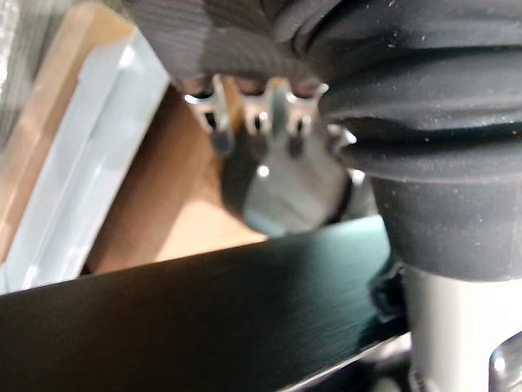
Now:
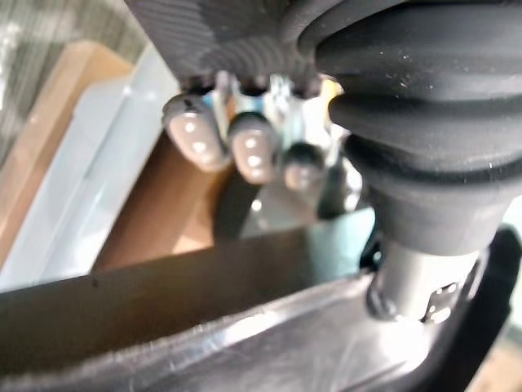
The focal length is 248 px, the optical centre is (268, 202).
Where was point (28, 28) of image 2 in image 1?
out of view
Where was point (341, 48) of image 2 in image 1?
on the gripper
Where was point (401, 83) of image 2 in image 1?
on the gripper
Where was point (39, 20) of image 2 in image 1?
out of view
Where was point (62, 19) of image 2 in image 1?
out of view
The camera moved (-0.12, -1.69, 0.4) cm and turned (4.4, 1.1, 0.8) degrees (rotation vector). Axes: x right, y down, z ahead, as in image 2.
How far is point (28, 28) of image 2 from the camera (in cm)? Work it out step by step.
Same point in image 1: out of view, so can't triangulate
Estimated depth ≈ 40.4 cm
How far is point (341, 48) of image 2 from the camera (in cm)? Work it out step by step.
Same point in image 1: it moves with the camera, so can't triangulate
Estimated depth ≈ 5.5 cm
